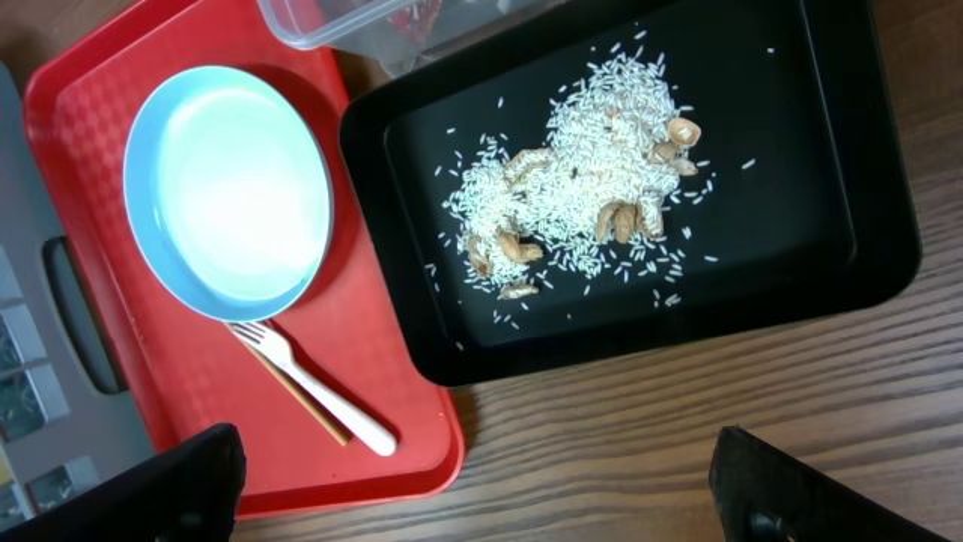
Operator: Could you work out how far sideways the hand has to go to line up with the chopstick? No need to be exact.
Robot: left: 150 millimeters
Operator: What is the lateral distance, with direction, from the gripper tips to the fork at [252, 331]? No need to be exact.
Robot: left: 181 millimeters
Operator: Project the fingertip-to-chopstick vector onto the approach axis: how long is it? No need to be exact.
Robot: 240 millimeters
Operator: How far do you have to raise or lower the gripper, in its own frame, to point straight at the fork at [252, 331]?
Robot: down: 135 millimeters
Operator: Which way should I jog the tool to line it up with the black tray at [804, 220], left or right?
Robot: right
